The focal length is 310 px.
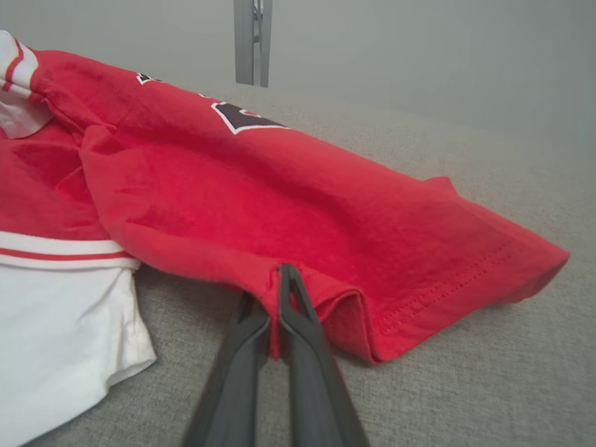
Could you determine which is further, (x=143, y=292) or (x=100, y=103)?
(x=100, y=103)

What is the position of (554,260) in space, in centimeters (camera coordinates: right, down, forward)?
(10.0, 1.5, 12.5)

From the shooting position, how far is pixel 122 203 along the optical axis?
0.14m

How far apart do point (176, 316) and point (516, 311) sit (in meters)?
0.17

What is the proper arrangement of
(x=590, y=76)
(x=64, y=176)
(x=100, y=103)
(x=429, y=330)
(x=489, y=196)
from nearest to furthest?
(x=429, y=330) < (x=64, y=176) < (x=100, y=103) < (x=489, y=196) < (x=590, y=76)

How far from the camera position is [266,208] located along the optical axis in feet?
0.52

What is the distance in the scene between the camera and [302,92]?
65.9cm

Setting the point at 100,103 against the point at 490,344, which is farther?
the point at 100,103

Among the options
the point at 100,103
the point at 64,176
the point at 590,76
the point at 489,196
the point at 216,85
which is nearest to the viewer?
the point at 64,176

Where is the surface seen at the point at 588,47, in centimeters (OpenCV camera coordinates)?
(45.3, -27.5, 51.2)

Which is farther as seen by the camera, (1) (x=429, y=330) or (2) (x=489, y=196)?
(2) (x=489, y=196)

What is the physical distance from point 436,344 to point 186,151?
16.6 cm

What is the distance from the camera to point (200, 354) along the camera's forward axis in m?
0.12

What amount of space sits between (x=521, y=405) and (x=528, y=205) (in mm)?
158

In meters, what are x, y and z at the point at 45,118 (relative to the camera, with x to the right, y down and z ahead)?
(-0.170, -0.071, 0.194)

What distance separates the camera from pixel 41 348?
0.11 m

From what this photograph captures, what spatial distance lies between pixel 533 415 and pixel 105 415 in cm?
16.9

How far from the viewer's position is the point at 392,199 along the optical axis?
0.463ft

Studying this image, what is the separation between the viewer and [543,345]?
0.486 ft

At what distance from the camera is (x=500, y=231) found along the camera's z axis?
13.0 cm

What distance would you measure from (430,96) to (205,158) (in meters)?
0.56

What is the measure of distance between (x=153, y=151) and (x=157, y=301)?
3.83 inches

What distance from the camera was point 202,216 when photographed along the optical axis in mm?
153
